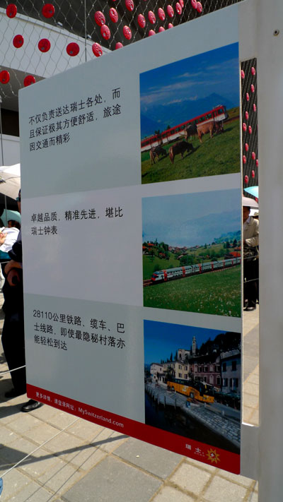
The depth of the white poster board at pixel (140,238) is 151 centimetres.
The depth of the point at (260,20) is 129 centimetres.
The depth of the point at (46,269) is 180 centimetres.
